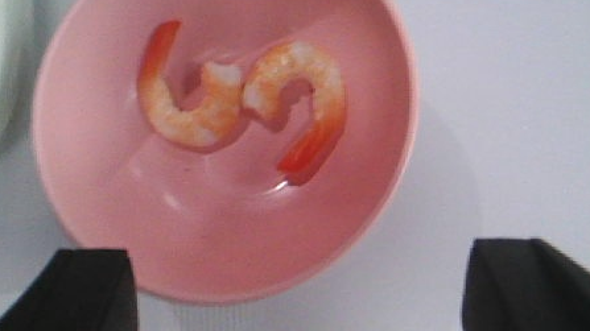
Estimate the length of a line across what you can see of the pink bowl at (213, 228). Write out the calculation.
Real size ≈ 13.1 cm
Edges: (77, 4), (376, 215)
Size in pixels = √((376 - 77)² + (215 - 4)²) = 366 px
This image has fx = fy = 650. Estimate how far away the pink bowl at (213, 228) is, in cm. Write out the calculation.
Distance from the camera = focal length × real size / size in pixels = 650 × 13.1 / 366 = 23.3 cm
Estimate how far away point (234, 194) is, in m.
0.27
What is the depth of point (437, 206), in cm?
26.2
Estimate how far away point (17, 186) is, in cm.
28.7
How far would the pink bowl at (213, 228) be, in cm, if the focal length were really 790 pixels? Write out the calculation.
Distance from the camera = focal length × real size / size in pixels = 790 × 13.1 / 366 = 28.3 cm
